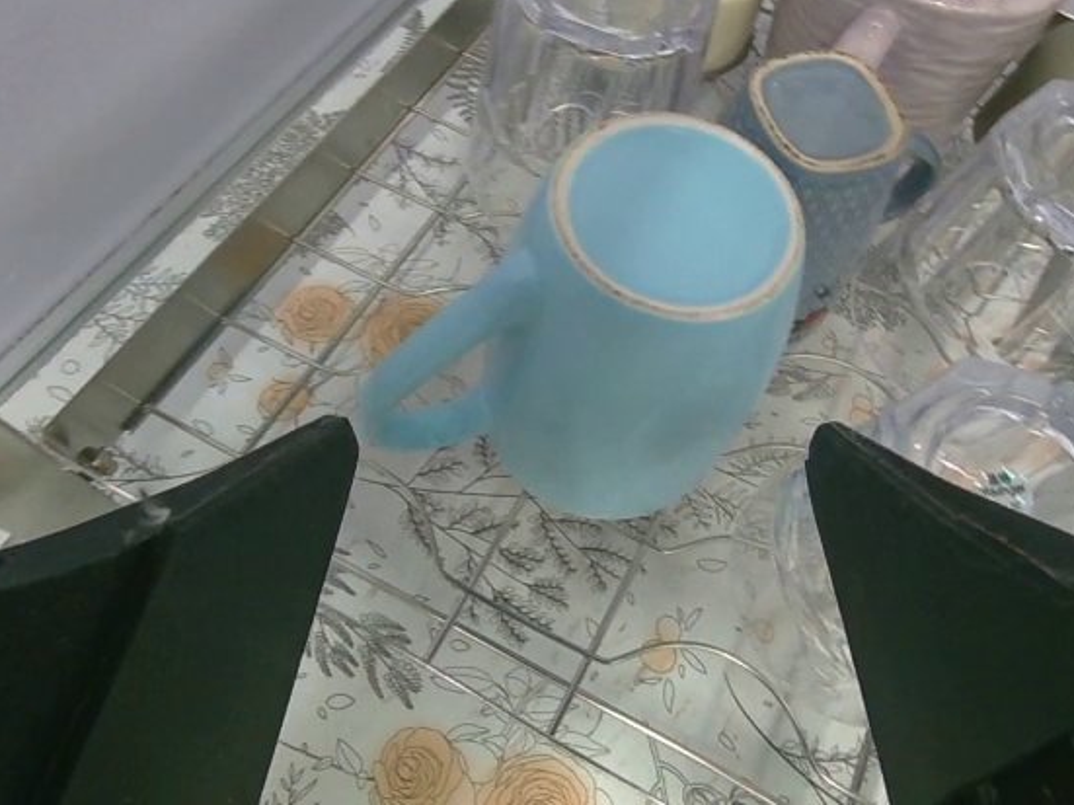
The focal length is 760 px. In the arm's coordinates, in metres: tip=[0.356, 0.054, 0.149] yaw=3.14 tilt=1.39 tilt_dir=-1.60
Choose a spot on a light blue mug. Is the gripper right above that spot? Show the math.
Light blue mug: pixel (632, 316)
Spot straight below the gripper: (529, 590)
Error right in the image ≈ 0.011 m
Error up in the image ≈ 0.024 m
Image right, in the arm's axes = (cos(yaw), sin(yaw)) = (cos(3.14), sin(3.14)) = (-1.000, 0.002)
Image up, in the arm's axes = (-sin(yaw), cos(yaw)) = (-0.002, -1.000)
Move = error right × image right + error up × image up = 0.011 × (-1.000, 0.002) + 0.024 × (-0.002, -1.000) = (-0.011, -0.024) m
Target = tip + move = (0.356, 0.054) + (-0.011, -0.024) = (0.345, 0.030) m
Length of the move = √((-0.011)² + (-0.024)²) = 0.026 m
Lined up (within 0.02 m)? 0.026 ≥ 0.02, so no
